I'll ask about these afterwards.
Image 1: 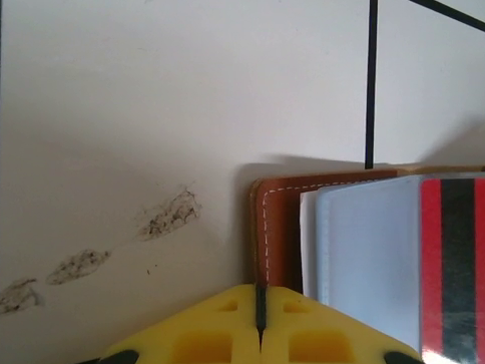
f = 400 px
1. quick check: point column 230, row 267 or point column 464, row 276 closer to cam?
point column 230, row 267
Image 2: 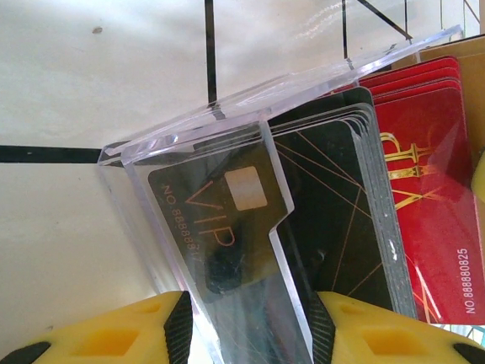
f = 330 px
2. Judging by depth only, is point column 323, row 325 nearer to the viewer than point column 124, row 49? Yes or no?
yes
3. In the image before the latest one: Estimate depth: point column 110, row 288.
3.2 in
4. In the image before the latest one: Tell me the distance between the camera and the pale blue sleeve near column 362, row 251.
4.5 in
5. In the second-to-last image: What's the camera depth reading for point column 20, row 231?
2.9 in
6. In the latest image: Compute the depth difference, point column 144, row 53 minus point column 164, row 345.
1.3 in
